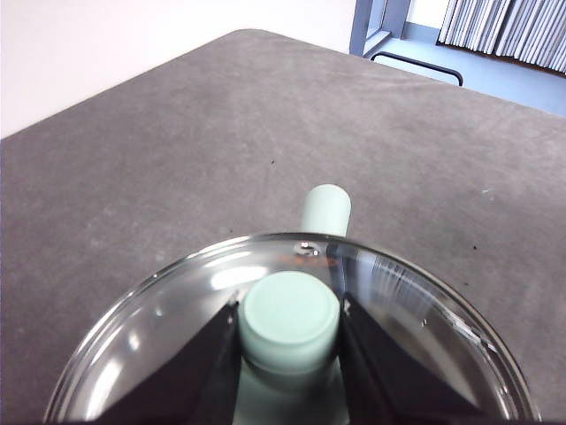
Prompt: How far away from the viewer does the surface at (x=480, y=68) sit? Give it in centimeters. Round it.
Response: 289

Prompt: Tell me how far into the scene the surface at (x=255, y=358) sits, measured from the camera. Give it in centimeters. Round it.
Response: 11

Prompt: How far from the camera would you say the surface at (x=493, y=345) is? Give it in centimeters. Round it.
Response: 15

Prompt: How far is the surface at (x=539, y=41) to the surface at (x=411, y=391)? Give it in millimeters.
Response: 3428

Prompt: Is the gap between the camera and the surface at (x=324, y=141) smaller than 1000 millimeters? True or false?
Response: true

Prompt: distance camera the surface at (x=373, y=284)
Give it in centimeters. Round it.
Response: 18

